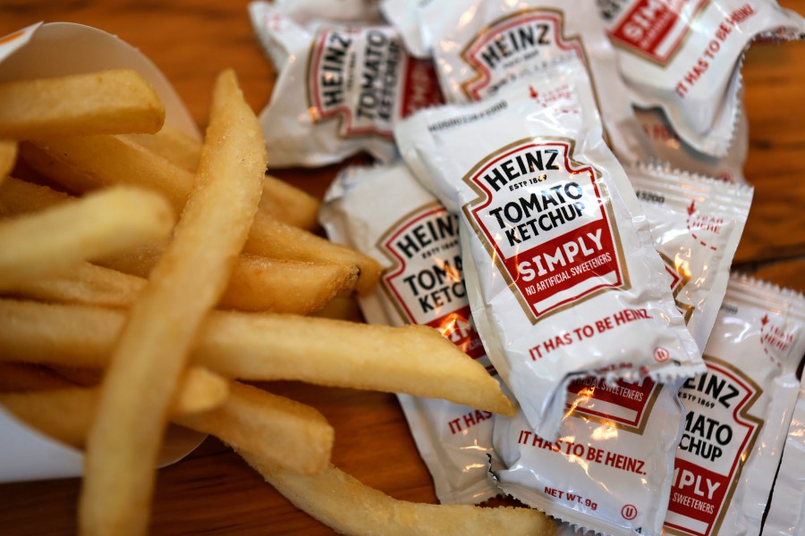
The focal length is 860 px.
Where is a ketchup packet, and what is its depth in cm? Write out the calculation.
Location: (551, 241)
Edges: (487, 102), (613, 378)
Size in the image = sqrt((613 - 487)**2 + (378 - 102)**2) = 303 px
Actual size ~ 7.0 cm
Depth = focal length * actual size / size in the image = 860 * 7.0 / 303 = 19.9 cm
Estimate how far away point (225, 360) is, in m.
0.163
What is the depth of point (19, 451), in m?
0.166
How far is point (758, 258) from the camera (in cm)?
23.3
